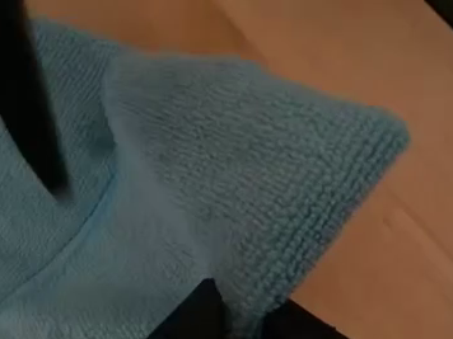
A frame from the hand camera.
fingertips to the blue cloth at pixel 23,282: 0.095 meters
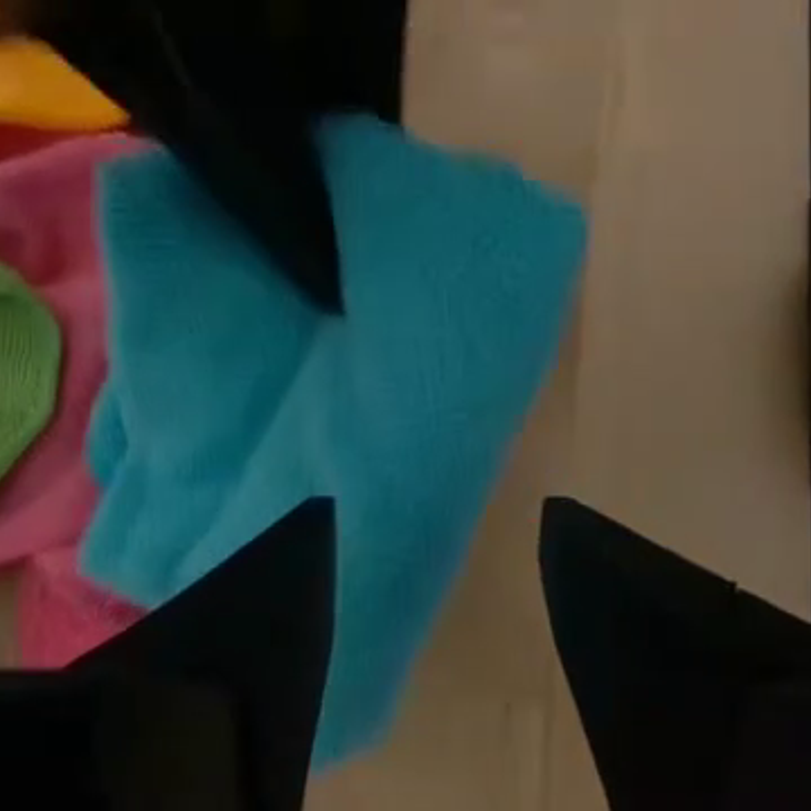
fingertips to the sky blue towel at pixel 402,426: 0.027 meters
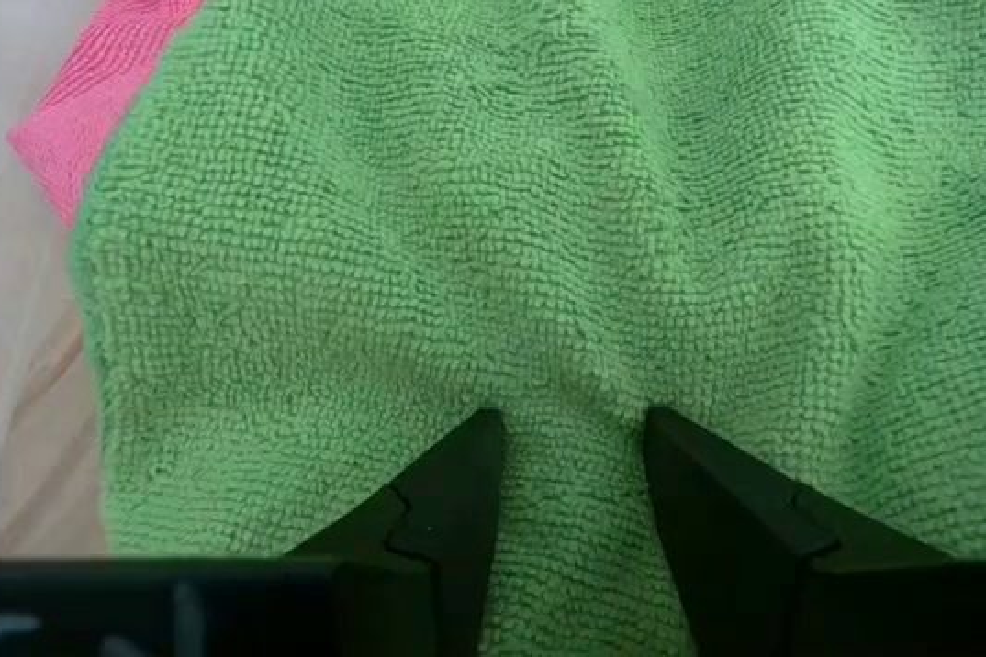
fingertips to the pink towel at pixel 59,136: 0.131 meters
